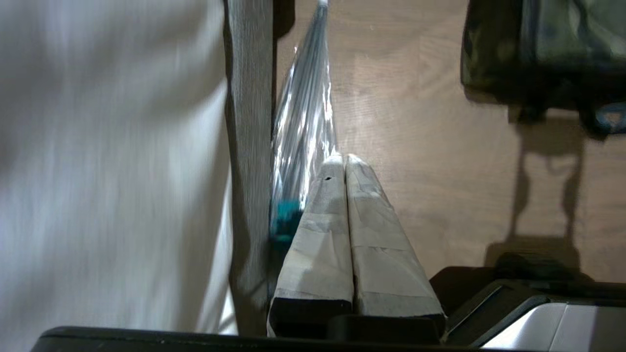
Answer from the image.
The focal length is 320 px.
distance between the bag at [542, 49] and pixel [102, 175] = 50 cm
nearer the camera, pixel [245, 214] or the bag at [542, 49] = pixel [245, 214]
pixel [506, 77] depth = 50 cm
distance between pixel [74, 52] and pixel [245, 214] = 23 cm
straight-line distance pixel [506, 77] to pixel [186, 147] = 51 cm
